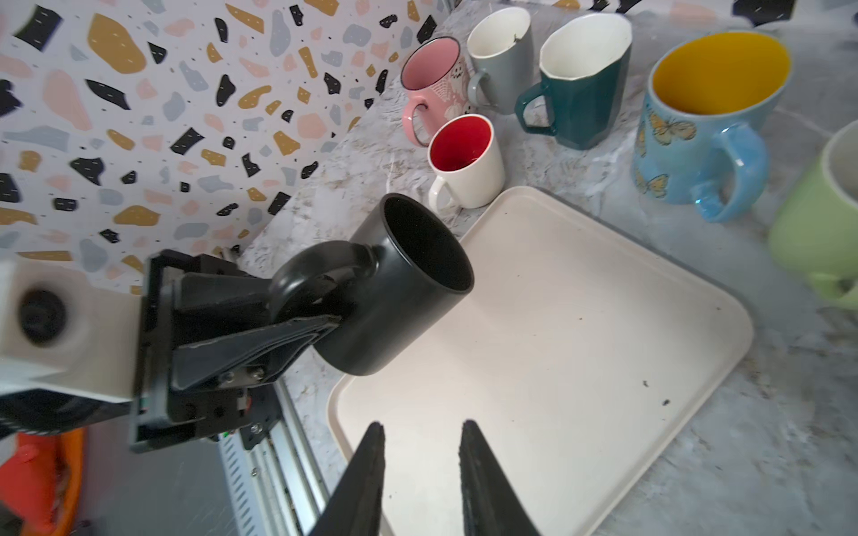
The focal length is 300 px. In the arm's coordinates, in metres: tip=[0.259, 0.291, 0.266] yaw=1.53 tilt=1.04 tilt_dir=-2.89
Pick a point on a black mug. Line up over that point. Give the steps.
Black mug: pixel (389, 280)
Where the gripper would land: (530, 439)
Offset right in the image: about -0.033 m
Offset up in the image: about 0.072 m
Image right, in the arm's axes = (cos(yaw), sin(yaw)) = (cos(1.53), sin(1.53)) = (0.041, 0.999)
Image up, in the arm's axes = (-sin(yaw), cos(yaw)) = (-0.999, 0.041)
Move = offset right * image right + offset up * image up = -0.033 * (0.041, 0.999) + 0.072 * (-0.999, 0.041) = (-0.073, -0.030) m
New position = tip + move = (0.259, 0.291) + (-0.073, -0.030) = (0.186, 0.261) m
Distance to move = sqrt((-0.073)^2 + (-0.030)^2) = 0.079 m
Lined up before the move (within 0.02 m)? 0.079 >= 0.02, so no
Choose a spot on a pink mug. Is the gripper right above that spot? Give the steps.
Pink mug: pixel (439, 103)
Where the gripper would land: (530, 439)
Offset right in the image: about -0.039 m
Offset up in the image: about 0.364 m
Image right, in the arm's axes = (cos(yaw), sin(yaw)) = (cos(1.53), sin(1.53)) = (0.041, 0.999)
Image up, in the arm's axes = (-sin(yaw), cos(yaw)) = (-0.999, 0.041)
Move = offset right * image right + offset up * image up = -0.039 * (0.041, 0.999) + 0.364 * (-0.999, 0.041) = (-0.365, -0.024) m
New position = tip + move = (0.259, 0.291) + (-0.365, -0.024) = (-0.106, 0.267) m
Distance to move = sqrt((-0.365)^2 + (-0.024)^2) = 0.366 m
Lined up (within 0.02 m)? 0.366 >= 0.02, so no
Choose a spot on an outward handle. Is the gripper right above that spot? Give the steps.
Outward handle: pixel (534, 92)
Where the gripper would land: (530, 439)
Offset right in the image: about 0.072 m
Offset up in the image: about 0.307 m
Image right, in the arm's axes = (cos(yaw), sin(yaw)) = (cos(1.53), sin(1.53)) = (0.041, 0.999)
Image up, in the arm's axes = (-sin(yaw), cos(yaw)) = (-0.999, 0.041)
Move = offset right * image right + offset up * image up = 0.072 * (0.041, 0.999) + 0.307 * (-0.999, 0.041) = (-0.304, 0.085) m
New position = tip + move = (0.259, 0.291) + (-0.304, 0.085) = (-0.045, 0.376) m
Distance to move = sqrt((-0.304)^2 + 0.085^2) = 0.316 m
Lined up (within 0.02 m)? 0.316 >= 0.02, so no
